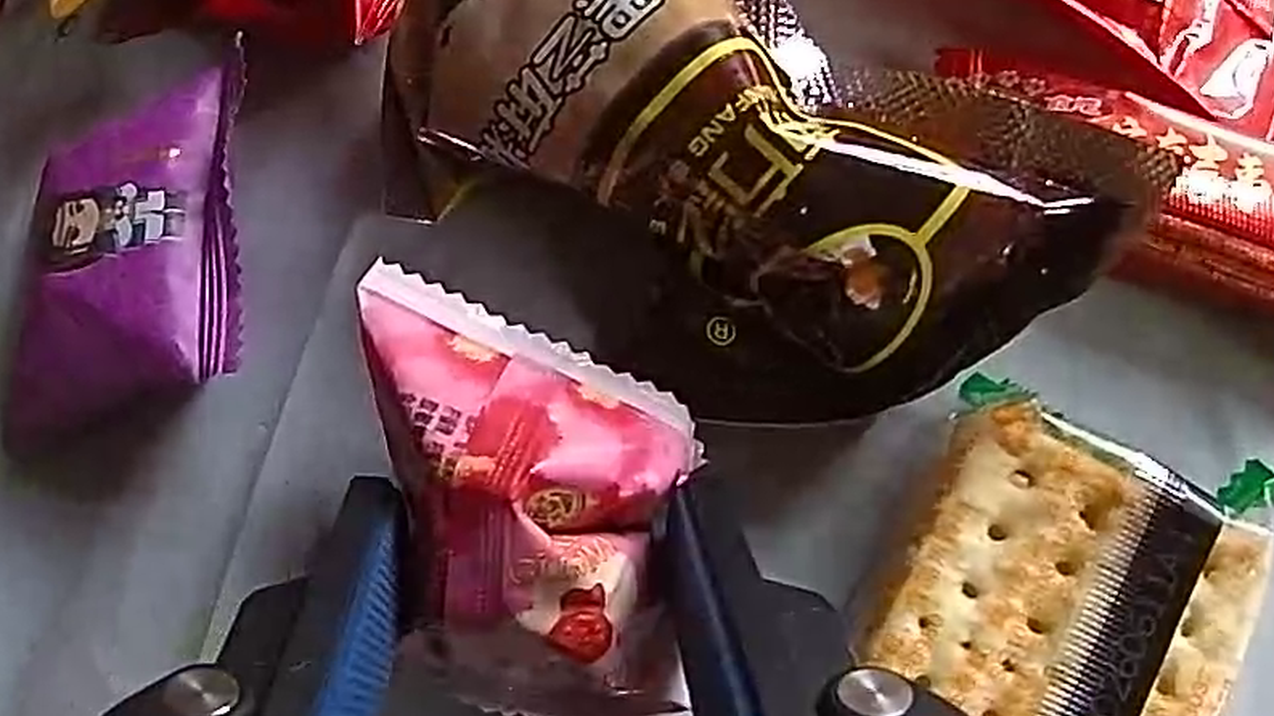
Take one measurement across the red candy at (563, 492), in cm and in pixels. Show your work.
Physical span ≈ 3.0 cm
Endpoints: (415, 518), (686, 472)
Span in pixels = √((686 − 415)² + (518 − 472)²) = 275 px
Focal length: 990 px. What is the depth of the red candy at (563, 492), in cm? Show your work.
Depth = focal length × physical span / span in pixels = 990 × 3.0 / 275 = 10.8 cm
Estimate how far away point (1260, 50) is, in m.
0.135
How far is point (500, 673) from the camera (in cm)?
10.5
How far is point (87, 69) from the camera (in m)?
0.197
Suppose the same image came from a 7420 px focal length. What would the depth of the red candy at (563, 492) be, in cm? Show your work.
Depth = focal length × physical span / span in pixels = 7420 × 3.0 / 275 = 80.9 cm
